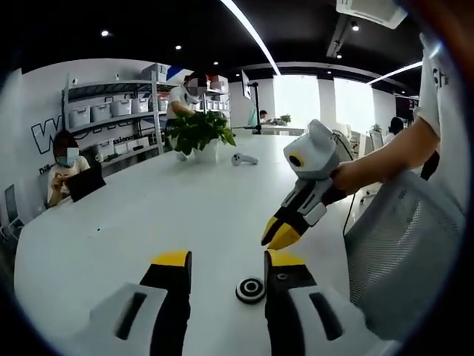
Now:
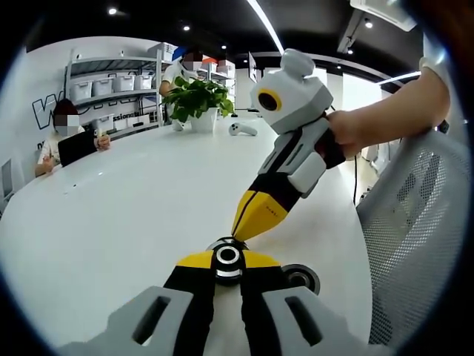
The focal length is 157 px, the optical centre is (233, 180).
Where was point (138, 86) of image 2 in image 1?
[135, 109]
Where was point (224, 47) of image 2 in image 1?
[216, 63]
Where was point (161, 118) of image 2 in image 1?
[160, 140]
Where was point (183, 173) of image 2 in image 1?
[201, 218]
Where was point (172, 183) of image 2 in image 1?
[195, 229]
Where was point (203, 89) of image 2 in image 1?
[204, 122]
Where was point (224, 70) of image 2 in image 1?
[218, 86]
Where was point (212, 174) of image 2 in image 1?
[226, 217]
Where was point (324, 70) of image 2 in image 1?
[315, 76]
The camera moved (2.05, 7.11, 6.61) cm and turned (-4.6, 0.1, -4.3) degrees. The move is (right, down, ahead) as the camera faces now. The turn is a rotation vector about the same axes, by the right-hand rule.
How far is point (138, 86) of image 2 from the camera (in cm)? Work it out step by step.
Match in image 1: (135, 109)
Lens distortion: too large to triangulate
Depth by eye ~ 165.2 cm
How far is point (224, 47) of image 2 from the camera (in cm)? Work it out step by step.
Match in image 1: (216, 63)
Lens distortion: too large to triangulate
Depth by eye ~ 333.3 cm
